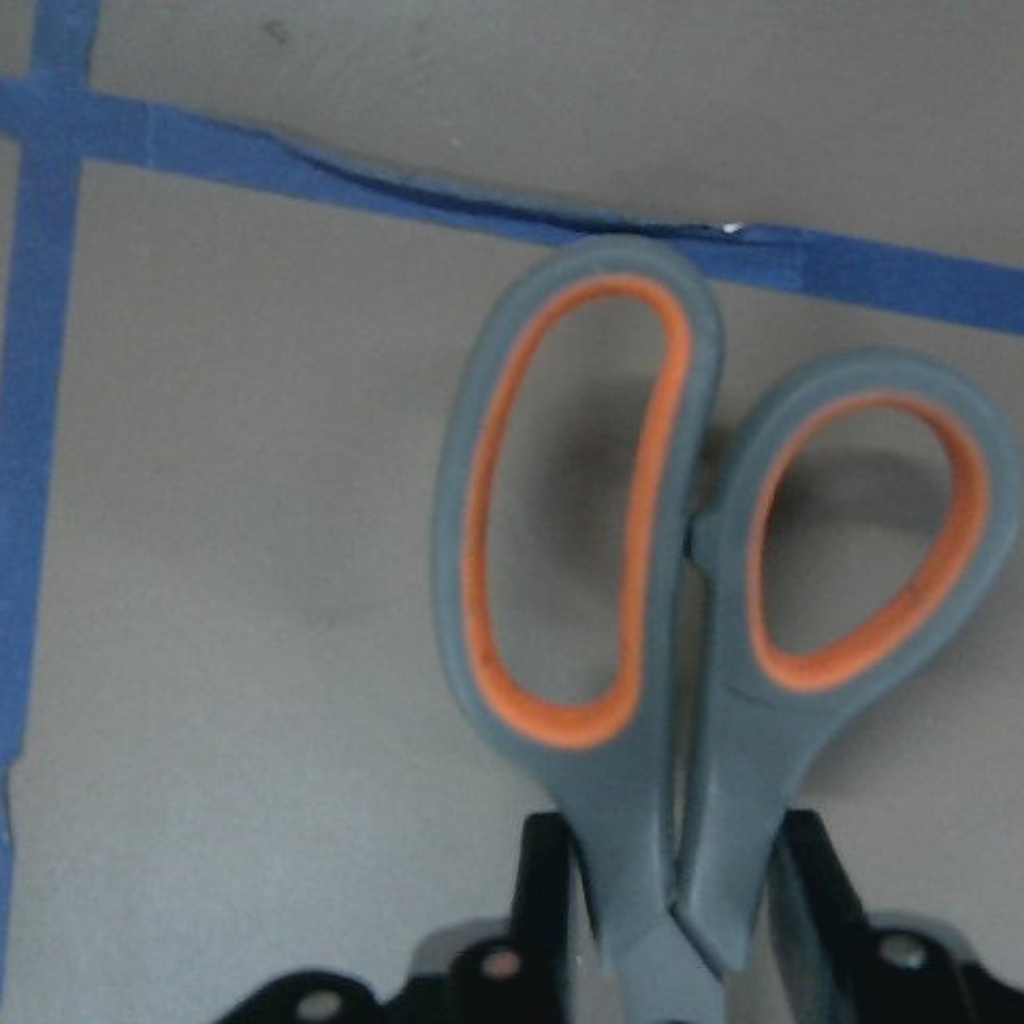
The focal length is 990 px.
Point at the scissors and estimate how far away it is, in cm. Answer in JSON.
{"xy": [670, 912], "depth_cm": 15.2}
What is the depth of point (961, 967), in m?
0.113
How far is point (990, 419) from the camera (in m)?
0.151
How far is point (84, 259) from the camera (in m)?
0.158
